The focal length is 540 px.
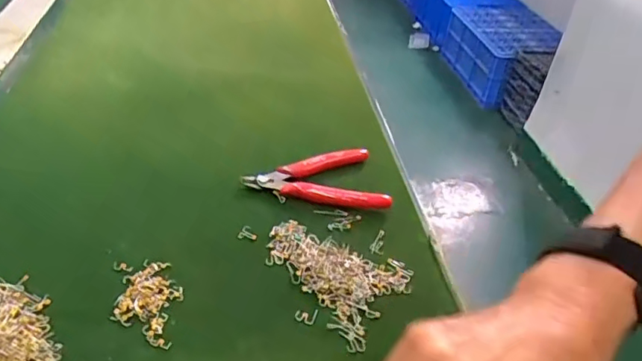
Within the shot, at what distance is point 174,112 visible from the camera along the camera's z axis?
52.7cm

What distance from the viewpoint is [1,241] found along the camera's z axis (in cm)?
36.2

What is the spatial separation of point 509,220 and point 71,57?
4.359 ft

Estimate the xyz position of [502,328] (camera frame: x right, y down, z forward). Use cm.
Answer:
(8.4, 6.8, 24.7)

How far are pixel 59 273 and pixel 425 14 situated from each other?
2725 millimetres

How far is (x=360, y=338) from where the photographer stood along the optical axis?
0.347 m

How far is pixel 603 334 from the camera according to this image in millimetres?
249

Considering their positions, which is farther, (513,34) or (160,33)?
(513,34)

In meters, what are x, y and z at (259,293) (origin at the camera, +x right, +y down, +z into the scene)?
(-0.042, 0.078, 0.370)

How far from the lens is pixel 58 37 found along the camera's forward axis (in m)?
0.638

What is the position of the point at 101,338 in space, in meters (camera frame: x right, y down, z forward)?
(-0.131, 0.094, 0.321)

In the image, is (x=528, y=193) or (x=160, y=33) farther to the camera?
(x=528, y=193)

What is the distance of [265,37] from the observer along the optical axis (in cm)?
66.2

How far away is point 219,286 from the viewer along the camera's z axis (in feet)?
1.212

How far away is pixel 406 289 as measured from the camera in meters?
0.387

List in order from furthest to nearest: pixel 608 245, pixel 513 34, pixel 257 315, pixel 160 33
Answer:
pixel 513 34 > pixel 160 33 > pixel 257 315 > pixel 608 245

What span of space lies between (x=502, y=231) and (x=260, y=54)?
115.6cm

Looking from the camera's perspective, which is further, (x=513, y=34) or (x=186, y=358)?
(x=513, y=34)

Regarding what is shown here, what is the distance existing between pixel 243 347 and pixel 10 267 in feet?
0.533

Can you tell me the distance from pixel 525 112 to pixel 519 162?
24.2 cm

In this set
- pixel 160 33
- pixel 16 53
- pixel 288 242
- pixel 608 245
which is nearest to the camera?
pixel 608 245

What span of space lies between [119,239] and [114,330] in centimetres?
7.8

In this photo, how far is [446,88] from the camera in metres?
2.297
